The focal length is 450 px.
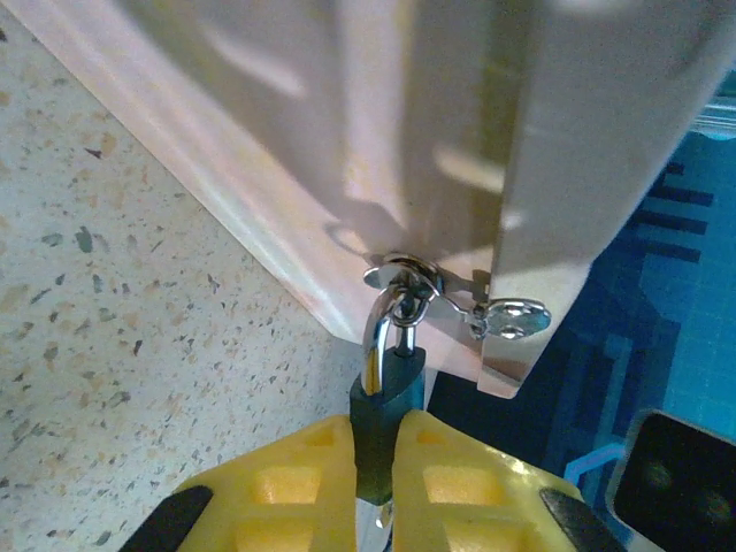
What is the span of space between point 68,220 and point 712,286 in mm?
756

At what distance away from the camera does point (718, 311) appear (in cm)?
60.7

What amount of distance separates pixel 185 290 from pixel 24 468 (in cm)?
4.7

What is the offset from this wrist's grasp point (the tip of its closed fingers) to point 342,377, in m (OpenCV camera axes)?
(-0.015, 0.021, 0.148)

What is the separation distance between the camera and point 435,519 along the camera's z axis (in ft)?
0.183

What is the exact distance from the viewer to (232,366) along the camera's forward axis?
5.50 inches

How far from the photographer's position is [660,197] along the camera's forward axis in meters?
0.657

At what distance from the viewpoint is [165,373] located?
0.366 ft

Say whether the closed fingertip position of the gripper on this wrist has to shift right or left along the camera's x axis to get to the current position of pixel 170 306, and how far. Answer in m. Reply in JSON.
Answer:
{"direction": "left", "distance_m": 0.049}

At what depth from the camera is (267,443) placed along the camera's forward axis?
175 millimetres

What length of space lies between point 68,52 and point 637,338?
0.714 metres

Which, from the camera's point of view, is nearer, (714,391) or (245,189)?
(245,189)

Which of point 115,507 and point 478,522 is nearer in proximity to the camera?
point 478,522

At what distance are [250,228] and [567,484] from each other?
3.40 inches

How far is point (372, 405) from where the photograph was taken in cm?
8.2

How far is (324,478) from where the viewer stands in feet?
0.217

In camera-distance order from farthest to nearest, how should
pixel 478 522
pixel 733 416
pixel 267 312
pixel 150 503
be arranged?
pixel 733 416 > pixel 267 312 > pixel 150 503 > pixel 478 522

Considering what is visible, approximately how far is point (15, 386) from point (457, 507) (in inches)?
3.00

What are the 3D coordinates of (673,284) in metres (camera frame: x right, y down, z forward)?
(0.433, 0.013, 0.628)

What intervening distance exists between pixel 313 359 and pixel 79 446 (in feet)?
0.363

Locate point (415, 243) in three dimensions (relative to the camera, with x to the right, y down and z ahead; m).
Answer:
(0.009, -0.006, 0.084)

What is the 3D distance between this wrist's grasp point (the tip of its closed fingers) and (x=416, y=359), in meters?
0.019

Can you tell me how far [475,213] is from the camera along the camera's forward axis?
2.61 inches

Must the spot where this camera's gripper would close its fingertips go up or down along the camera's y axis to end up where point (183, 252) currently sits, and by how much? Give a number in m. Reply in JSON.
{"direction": "up", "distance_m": 0.040}

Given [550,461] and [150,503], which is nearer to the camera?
[150,503]

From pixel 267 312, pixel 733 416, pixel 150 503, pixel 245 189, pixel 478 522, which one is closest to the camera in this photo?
pixel 478 522

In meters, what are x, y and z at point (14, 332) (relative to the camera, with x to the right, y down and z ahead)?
(-0.060, 0.010, 0.075)
